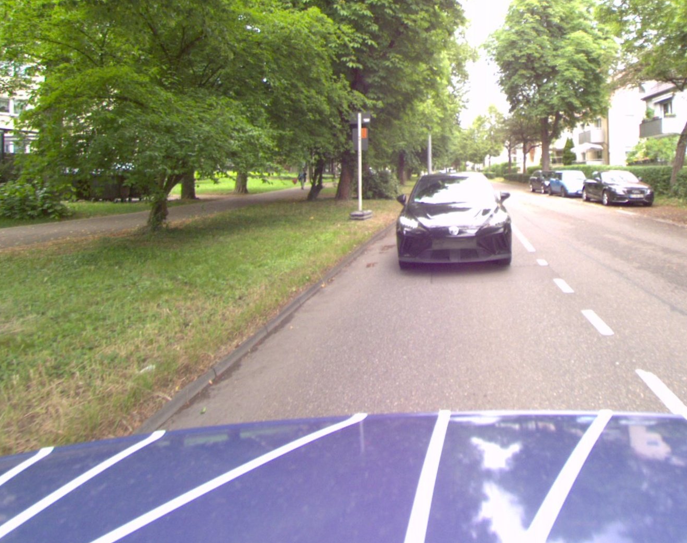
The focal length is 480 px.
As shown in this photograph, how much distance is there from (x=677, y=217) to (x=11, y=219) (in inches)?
752

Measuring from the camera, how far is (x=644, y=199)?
51.3 ft

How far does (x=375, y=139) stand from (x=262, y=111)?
8763 millimetres

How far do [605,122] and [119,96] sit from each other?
139ft

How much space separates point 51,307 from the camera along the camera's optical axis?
589cm

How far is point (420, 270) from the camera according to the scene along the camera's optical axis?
701 cm

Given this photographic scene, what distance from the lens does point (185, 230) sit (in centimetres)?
1280

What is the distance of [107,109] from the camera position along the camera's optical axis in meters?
7.37

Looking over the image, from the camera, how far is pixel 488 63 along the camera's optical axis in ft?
104

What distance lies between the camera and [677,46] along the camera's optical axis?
28.4 feet

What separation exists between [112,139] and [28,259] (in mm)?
3470

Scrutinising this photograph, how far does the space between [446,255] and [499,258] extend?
31.9 inches

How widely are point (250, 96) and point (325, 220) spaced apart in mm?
4958

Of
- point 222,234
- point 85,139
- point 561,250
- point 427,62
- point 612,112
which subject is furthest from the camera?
point 612,112

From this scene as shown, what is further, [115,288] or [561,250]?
[561,250]

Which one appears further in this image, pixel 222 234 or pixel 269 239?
pixel 222 234

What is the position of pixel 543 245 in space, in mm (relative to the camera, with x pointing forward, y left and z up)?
(9545, -4236, 476)

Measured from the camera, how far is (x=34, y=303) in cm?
610

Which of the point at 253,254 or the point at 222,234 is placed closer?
the point at 253,254

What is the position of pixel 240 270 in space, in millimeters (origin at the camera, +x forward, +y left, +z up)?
(7745, 1442, 68)

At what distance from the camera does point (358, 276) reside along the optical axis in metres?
8.14

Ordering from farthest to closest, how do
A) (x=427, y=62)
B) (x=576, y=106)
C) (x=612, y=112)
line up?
(x=612, y=112) > (x=576, y=106) > (x=427, y=62)

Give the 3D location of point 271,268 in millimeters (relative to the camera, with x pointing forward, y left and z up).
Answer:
(7890, 1016, 82)
